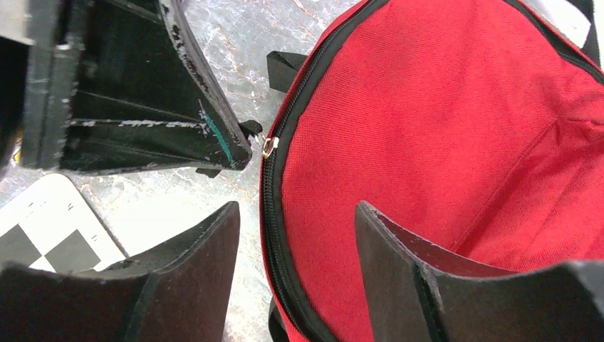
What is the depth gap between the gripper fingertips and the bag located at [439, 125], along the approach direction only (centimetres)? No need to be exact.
~9 cm
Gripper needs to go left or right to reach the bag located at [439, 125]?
right
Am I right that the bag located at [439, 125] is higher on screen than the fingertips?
yes
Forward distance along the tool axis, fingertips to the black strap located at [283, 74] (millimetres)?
~152 mm
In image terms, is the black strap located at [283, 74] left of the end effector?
yes
